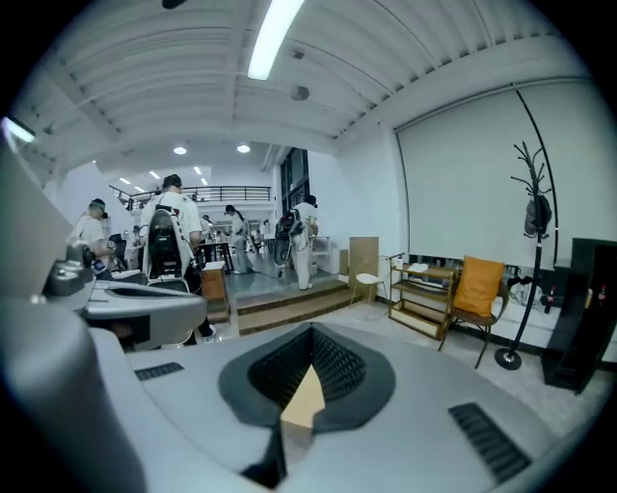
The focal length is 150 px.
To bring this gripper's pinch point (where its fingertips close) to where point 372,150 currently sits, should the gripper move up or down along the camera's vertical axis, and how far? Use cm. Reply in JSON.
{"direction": "up", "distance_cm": 159.3}

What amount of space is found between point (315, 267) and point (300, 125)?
2.64 meters

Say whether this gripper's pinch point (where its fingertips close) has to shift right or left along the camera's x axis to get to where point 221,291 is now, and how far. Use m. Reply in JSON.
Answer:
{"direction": "left", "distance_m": 1.098}

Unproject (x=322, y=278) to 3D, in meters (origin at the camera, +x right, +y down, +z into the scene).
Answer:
(0.214, 0.558, 2.696)

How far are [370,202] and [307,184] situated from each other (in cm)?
300.6

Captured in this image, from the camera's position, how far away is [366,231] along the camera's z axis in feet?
7.39

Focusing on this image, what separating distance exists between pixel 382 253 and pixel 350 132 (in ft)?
7.05

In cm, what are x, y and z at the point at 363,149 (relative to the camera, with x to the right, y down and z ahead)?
(87.0, -164.6, 204.4)

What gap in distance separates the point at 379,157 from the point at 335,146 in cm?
108.2

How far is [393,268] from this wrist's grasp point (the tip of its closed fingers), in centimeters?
173.1

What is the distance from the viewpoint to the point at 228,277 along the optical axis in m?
2.89

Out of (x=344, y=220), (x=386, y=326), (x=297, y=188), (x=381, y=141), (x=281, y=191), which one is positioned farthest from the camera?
(x=281, y=191)

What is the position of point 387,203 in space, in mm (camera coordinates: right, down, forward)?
(1069, -644, 1861)

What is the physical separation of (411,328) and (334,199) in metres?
2.59

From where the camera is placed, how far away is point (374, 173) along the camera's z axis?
1.96 metres

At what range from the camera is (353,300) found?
215.2 cm

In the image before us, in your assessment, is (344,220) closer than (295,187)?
Yes

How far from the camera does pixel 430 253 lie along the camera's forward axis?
1554mm

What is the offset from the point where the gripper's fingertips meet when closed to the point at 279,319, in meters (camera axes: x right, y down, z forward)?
(-0.388, 0.812, 1.562)

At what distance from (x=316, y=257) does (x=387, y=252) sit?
1.45 metres

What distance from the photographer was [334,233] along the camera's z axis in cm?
302.9

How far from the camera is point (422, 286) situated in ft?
4.67

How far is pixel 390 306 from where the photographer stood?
1652mm

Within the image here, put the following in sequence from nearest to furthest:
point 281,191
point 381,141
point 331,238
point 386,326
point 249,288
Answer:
point 386,326
point 381,141
point 249,288
point 331,238
point 281,191

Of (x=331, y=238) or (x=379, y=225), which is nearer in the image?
(x=379, y=225)

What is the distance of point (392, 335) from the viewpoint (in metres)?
1.32
